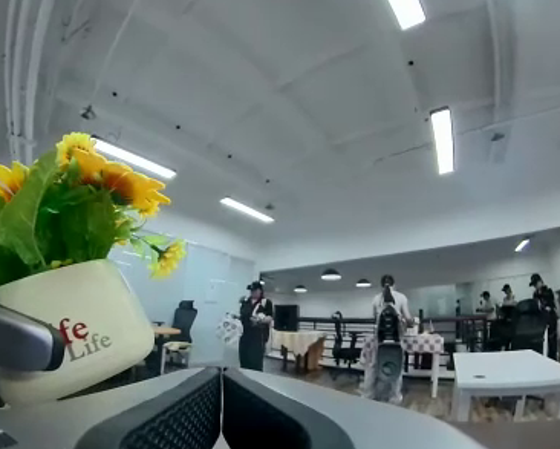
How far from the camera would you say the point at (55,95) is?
Around 2.1 m

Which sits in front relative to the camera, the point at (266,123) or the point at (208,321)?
The point at (266,123)

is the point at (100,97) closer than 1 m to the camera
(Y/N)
N

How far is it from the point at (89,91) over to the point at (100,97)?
Around 0.2 m

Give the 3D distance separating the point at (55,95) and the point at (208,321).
Around 4.9 m

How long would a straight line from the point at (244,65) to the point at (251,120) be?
Around 1.0 m

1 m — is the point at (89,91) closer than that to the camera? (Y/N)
N

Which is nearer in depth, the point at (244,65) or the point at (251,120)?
The point at (244,65)

